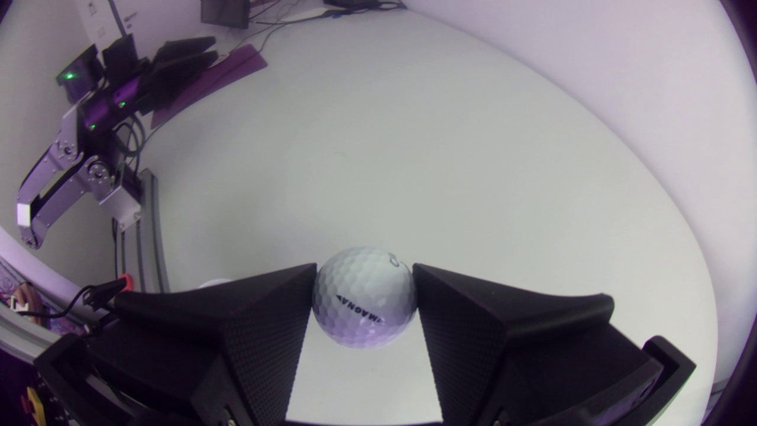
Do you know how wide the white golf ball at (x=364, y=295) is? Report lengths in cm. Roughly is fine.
5 cm

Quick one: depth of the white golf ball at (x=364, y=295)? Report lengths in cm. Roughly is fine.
11 cm

